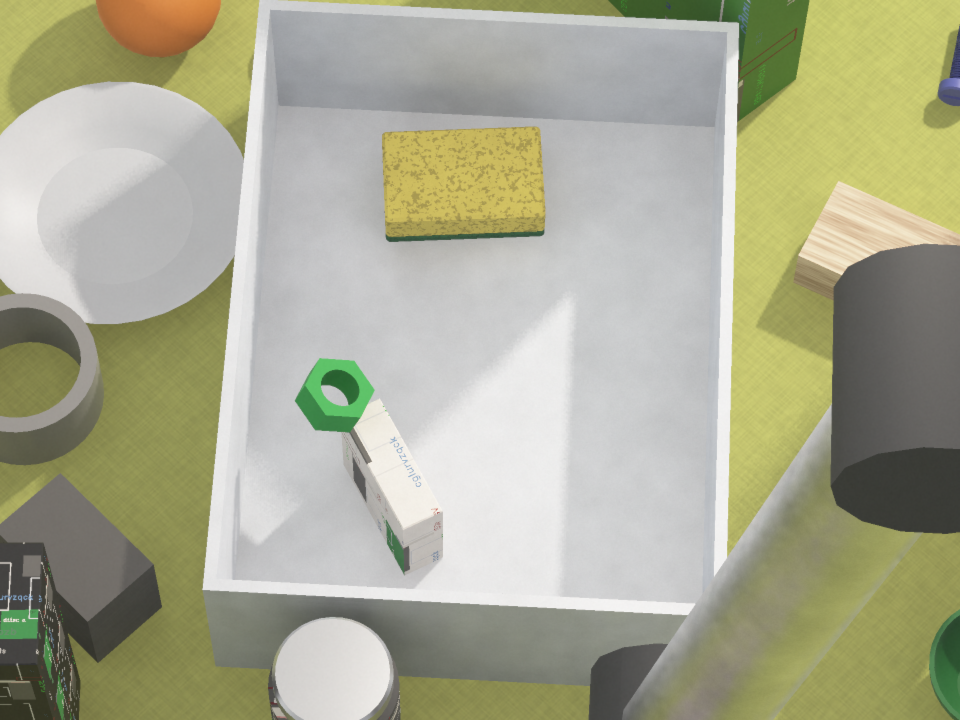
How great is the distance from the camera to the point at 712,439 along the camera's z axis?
2.07m

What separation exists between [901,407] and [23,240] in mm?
927

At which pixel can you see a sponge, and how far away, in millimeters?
(463,184), 2192 millimeters

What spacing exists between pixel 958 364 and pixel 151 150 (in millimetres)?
933

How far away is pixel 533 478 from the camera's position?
2.13 m

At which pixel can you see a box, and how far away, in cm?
(393, 489), 205.1 cm

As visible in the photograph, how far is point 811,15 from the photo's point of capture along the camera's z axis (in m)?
2.29

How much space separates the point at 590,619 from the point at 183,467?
0.30 meters

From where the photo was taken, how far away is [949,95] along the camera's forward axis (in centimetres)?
224.7

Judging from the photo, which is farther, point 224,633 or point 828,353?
point 828,353

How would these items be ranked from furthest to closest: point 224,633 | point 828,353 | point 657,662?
point 828,353
point 224,633
point 657,662

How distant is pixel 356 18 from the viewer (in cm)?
215.0

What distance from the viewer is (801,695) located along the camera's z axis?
207.3cm

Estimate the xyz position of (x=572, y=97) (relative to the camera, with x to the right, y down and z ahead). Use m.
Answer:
(0.060, -0.170, 2.222)

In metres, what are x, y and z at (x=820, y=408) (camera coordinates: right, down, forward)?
(0.214, 0.030, 2.159)

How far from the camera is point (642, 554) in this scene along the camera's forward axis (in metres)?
2.11

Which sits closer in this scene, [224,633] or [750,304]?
[224,633]

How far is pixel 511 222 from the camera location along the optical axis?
219.0 centimetres

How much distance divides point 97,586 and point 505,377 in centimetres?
30.3
